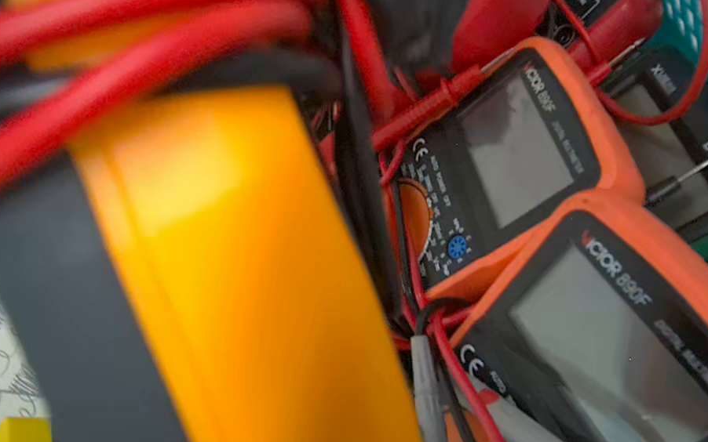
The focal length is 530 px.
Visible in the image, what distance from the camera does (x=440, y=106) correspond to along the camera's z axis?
22.7cm

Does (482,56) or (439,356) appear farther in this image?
(482,56)

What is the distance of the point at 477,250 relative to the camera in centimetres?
20.0

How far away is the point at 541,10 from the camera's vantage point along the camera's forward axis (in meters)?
0.212

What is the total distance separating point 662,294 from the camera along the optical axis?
135 millimetres

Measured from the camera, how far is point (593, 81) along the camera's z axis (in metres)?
0.226

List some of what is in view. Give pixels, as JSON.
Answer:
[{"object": "yellow-orange multimeter", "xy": [232, 289]}]

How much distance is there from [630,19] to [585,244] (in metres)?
0.126

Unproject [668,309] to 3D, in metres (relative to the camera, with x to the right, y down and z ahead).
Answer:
(0.079, 0.021, 0.134)

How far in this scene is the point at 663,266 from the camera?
13.6cm

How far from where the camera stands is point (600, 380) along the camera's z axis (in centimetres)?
14.5

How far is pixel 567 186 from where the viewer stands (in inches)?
7.16

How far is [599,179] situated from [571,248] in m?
0.032

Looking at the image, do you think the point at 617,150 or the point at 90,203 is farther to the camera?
the point at 617,150

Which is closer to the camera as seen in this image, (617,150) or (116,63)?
(116,63)

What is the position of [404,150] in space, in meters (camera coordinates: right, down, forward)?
(0.023, -0.031, 0.242)

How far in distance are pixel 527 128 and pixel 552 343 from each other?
0.265ft

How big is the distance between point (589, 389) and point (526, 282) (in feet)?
0.114
